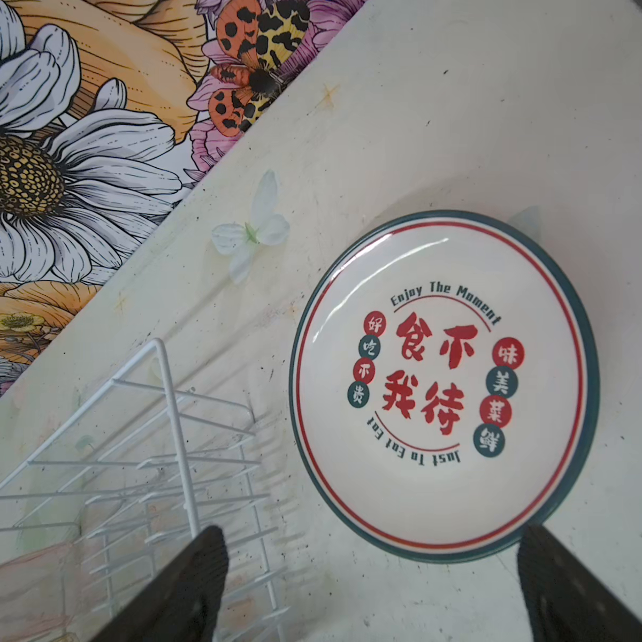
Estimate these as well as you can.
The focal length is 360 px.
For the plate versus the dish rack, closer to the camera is the plate.
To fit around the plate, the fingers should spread 196 millimeters.
